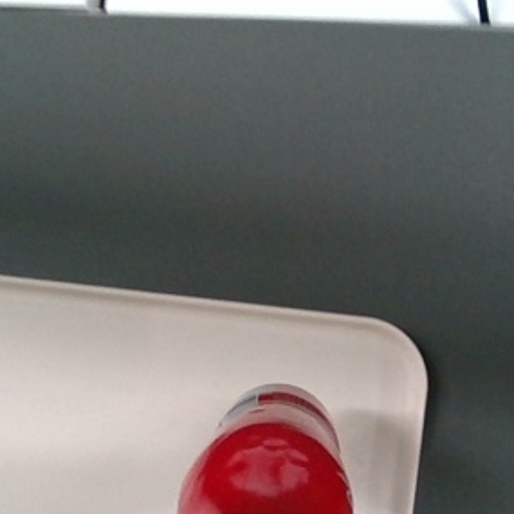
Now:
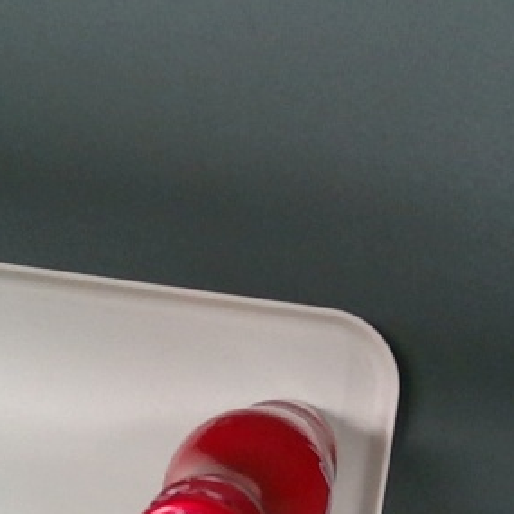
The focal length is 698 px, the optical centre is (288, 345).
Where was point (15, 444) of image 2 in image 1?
[98, 440]
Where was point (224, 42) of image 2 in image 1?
[269, 92]
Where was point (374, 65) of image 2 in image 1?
[398, 109]
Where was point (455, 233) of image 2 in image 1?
[471, 250]
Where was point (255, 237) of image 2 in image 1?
[299, 258]
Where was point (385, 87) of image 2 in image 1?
[407, 127]
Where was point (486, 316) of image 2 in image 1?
[500, 321]
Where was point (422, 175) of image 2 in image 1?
[442, 202]
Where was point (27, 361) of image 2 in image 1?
[107, 369]
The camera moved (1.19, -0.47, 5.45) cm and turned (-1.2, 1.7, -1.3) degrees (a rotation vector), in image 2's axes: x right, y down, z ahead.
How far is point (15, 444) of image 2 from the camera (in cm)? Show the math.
In image 1: (98, 440)
Lens distortion: small
Without the rotation = (98, 440) rotated by (1.2, -1.7, 1.3) degrees = (74, 421)
Shift in x = 74 - 15 = 59 px
Pixels from centre = 74 - 288 = -214 px
Depth = (focal length * move right - pixels from centre * move ahead) / shift = (698 * 1.19 - (-214) * 5.45) / 59 = (830.62 - (-1166.3)) / 59 = 1996.92 / 59 = 33.8 cm
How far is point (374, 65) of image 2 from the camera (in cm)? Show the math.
In image 1: (398, 109)
Lens distortion: small
Without the rotation = (398, 109) rotated by (1.2, -1.7, 1.3) degrees = (383, 96)
Shift in y = 96 - 65 = 31 px
Pixels from centre = 96 - 345 = -249 px
Depth = (focal length * move down - pixels from centre * move ahead) / shift = (698 * (-0.47) - (-249) * 5.45) / 31 = (-328.06 - (-1357.05)) / 31 = 1028.99 / 31 = 33.2 cm
